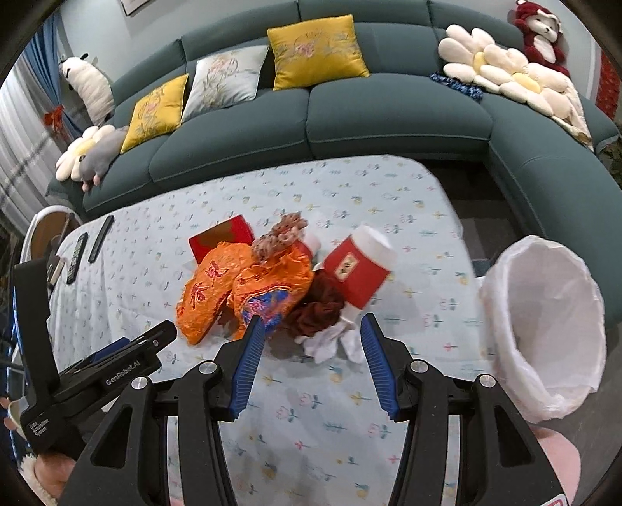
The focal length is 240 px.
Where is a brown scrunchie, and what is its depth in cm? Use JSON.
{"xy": [318, 311], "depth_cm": 21.2}
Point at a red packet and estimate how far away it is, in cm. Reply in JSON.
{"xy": [232, 231], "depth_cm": 32.8}
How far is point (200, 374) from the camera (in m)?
0.075
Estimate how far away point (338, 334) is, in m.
0.243
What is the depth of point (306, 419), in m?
0.212
